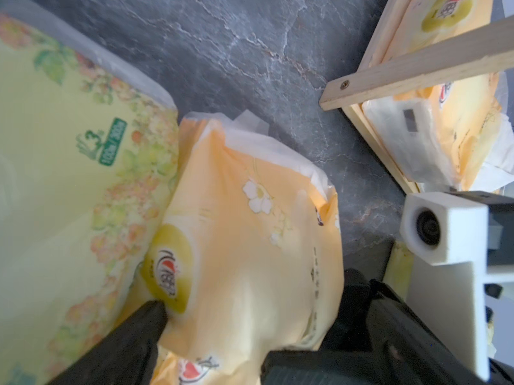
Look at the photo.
[INFO] the pale green pack at pixel <51, 167> height off gripper centerline, wrist view (mm): 66 up
[INFO] the pale green pack at pixel <51, 167> left-right offset from the gripper axis (mm): 60 to the left
[INFO] sensor-to-pale green pack at pixel <51, 167> distance (mm): 62
